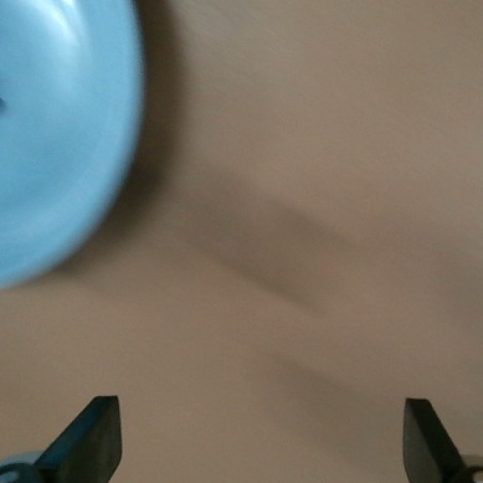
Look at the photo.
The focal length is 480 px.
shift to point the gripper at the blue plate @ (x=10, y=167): 0.121 m left / 0.093 m up
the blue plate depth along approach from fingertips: 0.067 m
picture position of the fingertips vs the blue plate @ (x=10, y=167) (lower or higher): lower
